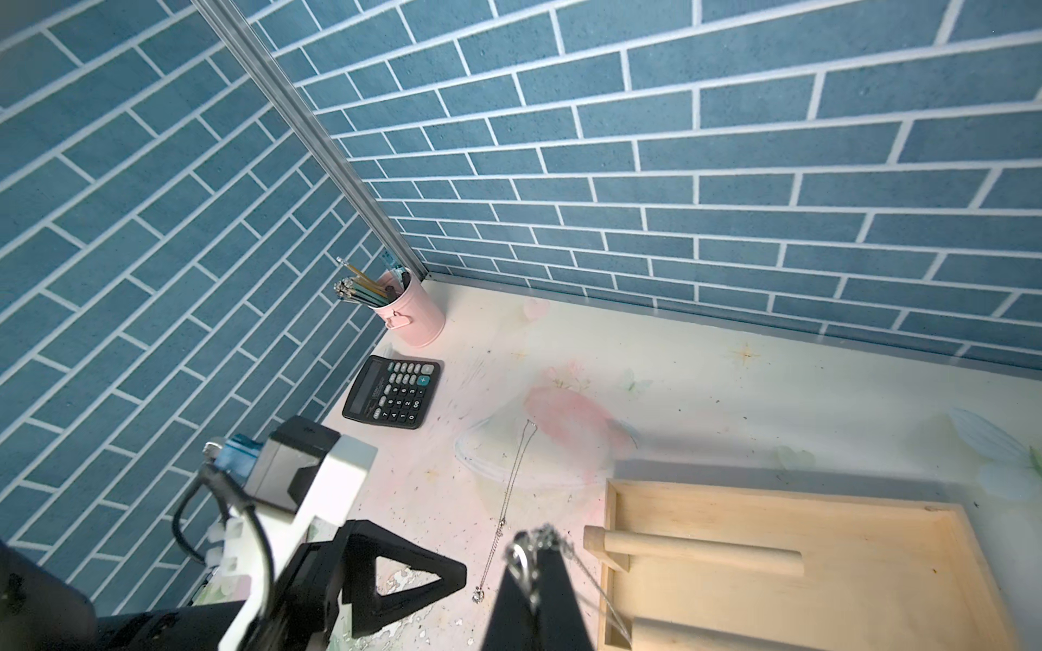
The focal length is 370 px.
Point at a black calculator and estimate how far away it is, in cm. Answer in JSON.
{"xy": [392, 389], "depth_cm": 64.4}
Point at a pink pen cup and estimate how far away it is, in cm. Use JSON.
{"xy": [414, 317], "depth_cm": 66.2}
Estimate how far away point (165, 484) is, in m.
0.571
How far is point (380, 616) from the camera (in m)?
0.226
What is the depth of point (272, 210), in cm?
62.2
